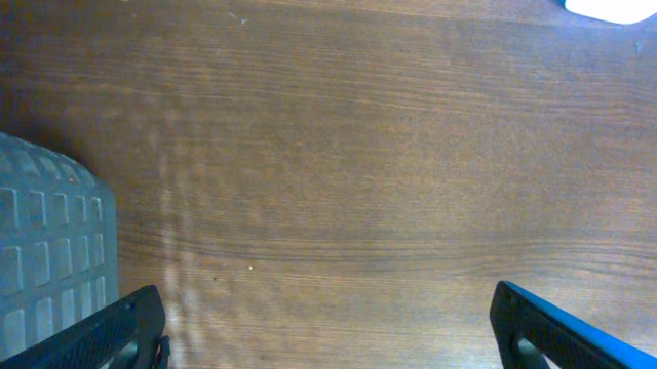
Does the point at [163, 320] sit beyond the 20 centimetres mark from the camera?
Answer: No.
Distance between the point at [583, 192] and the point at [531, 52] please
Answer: approx 16.2 centimetres
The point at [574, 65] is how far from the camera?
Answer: The depth is 36.4 centimetres.
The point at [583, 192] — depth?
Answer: Depth: 35.4 centimetres.
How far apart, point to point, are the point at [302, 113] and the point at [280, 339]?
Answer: It comes to 23.1 centimetres.
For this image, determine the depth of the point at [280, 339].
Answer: It's roughly 33.1 centimetres from the lens.
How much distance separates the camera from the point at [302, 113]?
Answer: Estimated at 34.8 centimetres.
